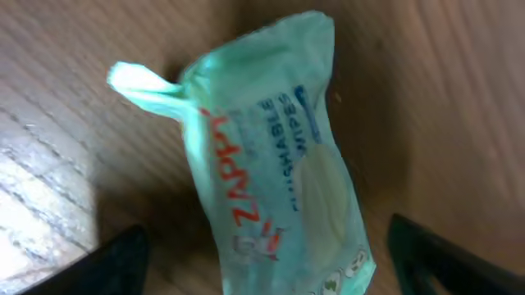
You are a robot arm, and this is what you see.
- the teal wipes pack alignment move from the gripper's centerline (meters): left 0.00, up 0.05
